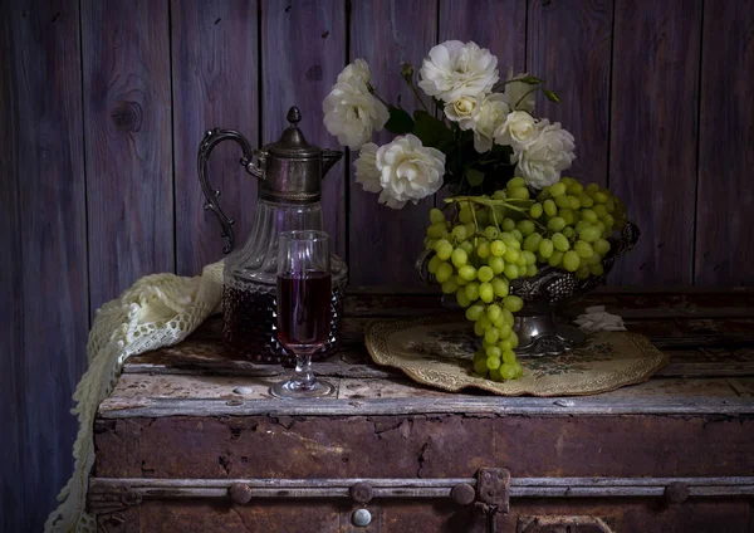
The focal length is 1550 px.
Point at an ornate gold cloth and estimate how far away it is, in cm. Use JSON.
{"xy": [540, 373], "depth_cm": 155.6}
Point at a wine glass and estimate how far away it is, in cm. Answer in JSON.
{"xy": [303, 308], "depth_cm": 150.2}
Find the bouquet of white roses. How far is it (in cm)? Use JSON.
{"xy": [449, 128], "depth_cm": 165.6}
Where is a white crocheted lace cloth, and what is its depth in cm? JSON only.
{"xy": [109, 351], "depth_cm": 163.0}
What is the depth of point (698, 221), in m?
1.94
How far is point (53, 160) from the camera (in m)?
1.90
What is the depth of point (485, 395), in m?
1.51
